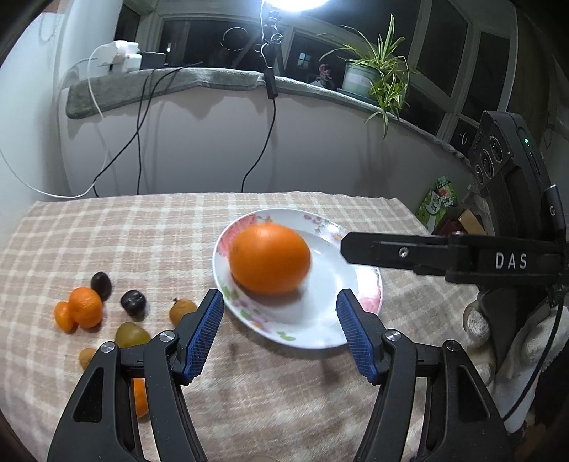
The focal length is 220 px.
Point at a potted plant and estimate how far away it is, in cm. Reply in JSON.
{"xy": [374, 64], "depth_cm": 38.9}
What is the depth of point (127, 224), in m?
0.237
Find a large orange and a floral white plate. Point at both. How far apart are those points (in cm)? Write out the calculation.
Large orange: at (269, 255), depth: about 17.3 cm
Floral white plate: at (301, 320), depth: about 19.2 cm
Offset in the image plane: about 6.8 cm
Depth offset = 19.2 - 17.3 = 1.9 cm
Total distance = sqrt(offset in the image plane^2 + depth offset^2) = sqrt(6.8^2 + 1.9^2) = 7.1 cm
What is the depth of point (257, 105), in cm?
39.2
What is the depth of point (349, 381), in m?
0.156
